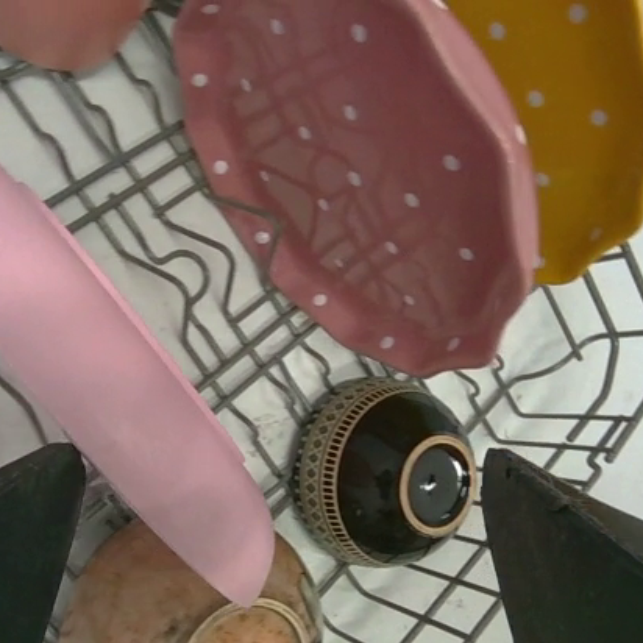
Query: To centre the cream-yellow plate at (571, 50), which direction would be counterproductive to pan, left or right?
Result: left
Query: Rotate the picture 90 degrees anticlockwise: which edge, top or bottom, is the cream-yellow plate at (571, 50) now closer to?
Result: top
